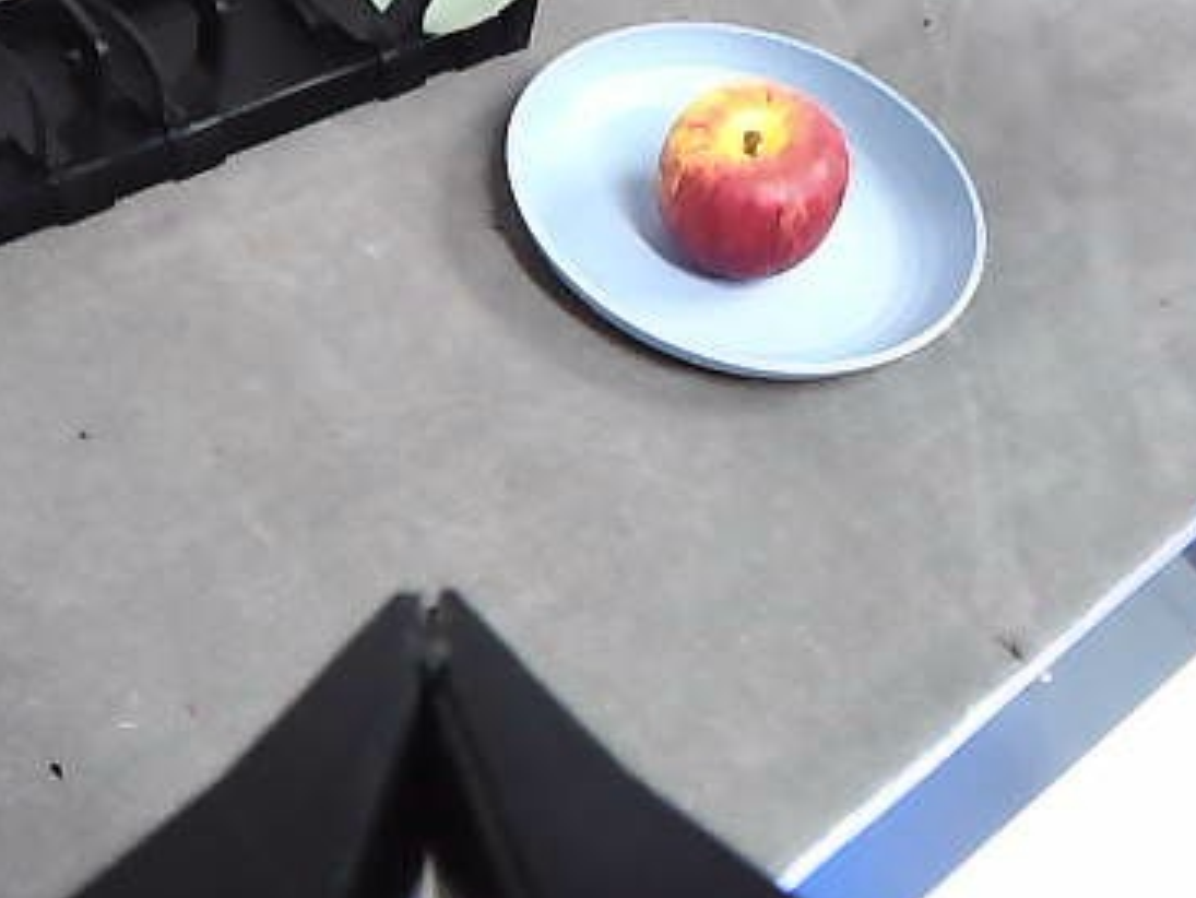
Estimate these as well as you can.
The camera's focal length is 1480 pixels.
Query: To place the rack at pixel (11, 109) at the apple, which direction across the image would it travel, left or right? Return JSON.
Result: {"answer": "right"}
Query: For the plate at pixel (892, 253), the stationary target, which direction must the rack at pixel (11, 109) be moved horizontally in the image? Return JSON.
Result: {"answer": "right"}
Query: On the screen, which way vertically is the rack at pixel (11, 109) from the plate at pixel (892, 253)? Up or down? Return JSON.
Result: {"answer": "up"}
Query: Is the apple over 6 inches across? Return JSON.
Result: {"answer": false}
